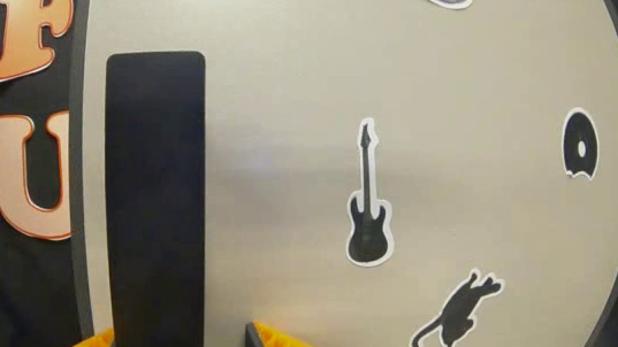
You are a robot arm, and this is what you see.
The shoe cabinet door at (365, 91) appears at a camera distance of 0.153 metres.
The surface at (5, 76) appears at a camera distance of 0.648 metres.
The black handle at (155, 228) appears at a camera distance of 0.113 metres.
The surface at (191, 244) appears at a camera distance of 0.116 metres.
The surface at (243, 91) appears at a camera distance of 0.142 metres.
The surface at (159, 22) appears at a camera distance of 0.134 metres.
